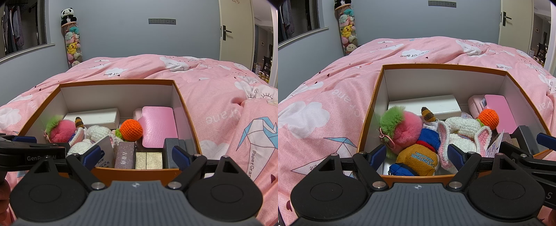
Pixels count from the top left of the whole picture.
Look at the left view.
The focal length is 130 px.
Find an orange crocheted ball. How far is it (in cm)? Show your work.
Location: (131, 130)
Opposite edges: (121, 123), (138, 139)
Span in pixels = √((138 - 121)² + (139 - 123)²) = 23 px
Real span ≈ 4.3 cm
Distance = focal length × real span / span in pixels = 130 × 4.3 / 23 = 24.3 cm
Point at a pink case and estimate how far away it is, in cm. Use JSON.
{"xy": [158, 125], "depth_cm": 26.4}
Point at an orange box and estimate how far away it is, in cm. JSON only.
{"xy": [114, 82], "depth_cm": 29.6}
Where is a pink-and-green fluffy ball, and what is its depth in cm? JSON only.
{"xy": [61, 130], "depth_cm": 24.1}
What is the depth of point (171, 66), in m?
0.73
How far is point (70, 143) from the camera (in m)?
0.19
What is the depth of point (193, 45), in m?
1.73
